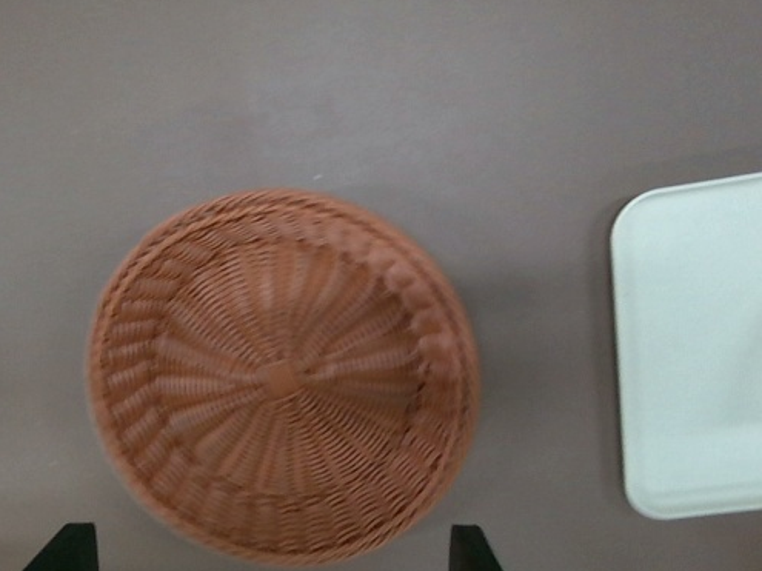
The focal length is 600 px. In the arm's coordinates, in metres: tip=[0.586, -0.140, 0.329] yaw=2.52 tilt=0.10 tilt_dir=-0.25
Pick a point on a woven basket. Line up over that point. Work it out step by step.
Woven basket: pixel (285, 373)
Spot straight below the gripper: (342, 327)
Offset right in the image ≈ -0.046 m
Offset up in the image ≈ -0.038 m
Image right, in the arm's axes = (cos(yaw), sin(yaw)) = (cos(2.52), sin(2.52)) = (-0.813, 0.582)
Image up, in the arm's axes = (-sin(yaw), cos(yaw)) = (-0.582, -0.813)
Move = offset right * image right + offset up * image up = -0.046 * (-0.813, 0.582) + (-0.038) * (-0.582, -0.813) = (0.060, 0.004) m
Target = tip + move = (0.586, -0.140) + (0.060, 0.004) = (0.646, -0.136) m
Distance to move = sqrt(0.060^2 + 0.004^2) = 0.060 m
Already lined up (within 0.02 m)? 0.060 >= 0.02, so no
